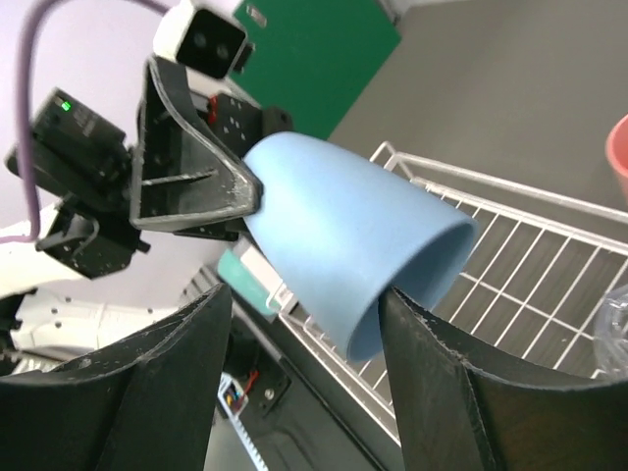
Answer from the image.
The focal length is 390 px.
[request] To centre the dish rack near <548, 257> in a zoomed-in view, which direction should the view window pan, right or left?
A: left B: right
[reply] B
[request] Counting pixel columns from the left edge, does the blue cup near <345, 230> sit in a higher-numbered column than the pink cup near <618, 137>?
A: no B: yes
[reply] A
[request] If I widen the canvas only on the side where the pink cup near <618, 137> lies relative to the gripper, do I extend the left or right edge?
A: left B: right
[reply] B
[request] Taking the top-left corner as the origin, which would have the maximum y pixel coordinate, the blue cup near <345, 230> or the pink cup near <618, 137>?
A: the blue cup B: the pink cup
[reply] A
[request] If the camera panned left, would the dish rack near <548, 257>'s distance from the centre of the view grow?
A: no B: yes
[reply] B
